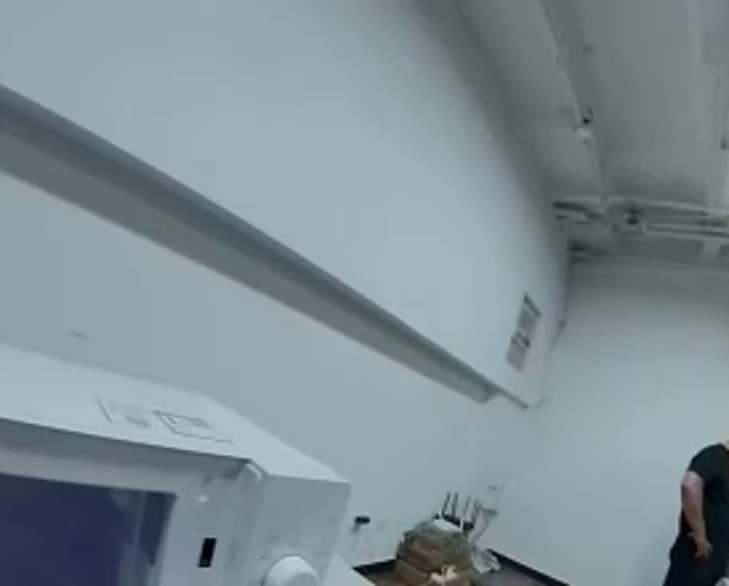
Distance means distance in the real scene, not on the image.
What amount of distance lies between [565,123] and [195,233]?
2.268m

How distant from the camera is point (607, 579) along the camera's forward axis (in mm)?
2304

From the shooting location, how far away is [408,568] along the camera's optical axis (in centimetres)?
214.6

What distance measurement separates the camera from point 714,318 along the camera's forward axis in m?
2.715

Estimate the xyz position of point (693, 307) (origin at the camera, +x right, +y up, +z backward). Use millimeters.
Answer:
(2817, 44, -2869)

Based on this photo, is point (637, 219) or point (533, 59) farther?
point (637, 219)

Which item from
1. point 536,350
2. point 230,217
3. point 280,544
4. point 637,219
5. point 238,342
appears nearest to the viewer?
point 280,544

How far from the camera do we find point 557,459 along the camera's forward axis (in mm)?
3060

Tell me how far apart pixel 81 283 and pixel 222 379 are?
1.919 ft

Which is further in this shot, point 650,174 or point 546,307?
point 546,307

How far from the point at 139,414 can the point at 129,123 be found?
1.074m

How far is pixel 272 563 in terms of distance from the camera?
0.770ft

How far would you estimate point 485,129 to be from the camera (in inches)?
92.14

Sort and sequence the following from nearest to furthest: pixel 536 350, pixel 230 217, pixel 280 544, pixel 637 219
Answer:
pixel 280 544 → pixel 230 217 → pixel 637 219 → pixel 536 350

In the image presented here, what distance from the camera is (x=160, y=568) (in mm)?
217

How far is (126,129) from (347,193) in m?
0.818

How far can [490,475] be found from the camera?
10.034 feet

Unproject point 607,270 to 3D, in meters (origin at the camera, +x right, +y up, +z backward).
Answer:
(2.301, 0.326, -3.527)

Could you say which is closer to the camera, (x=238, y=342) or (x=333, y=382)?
(x=238, y=342)

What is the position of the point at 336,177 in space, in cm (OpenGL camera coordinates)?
(-11.0, 44.6, -160.7)

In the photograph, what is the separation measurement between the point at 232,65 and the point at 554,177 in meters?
2.544

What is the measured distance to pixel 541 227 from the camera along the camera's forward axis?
3.083 metres

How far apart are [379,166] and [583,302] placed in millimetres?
2756
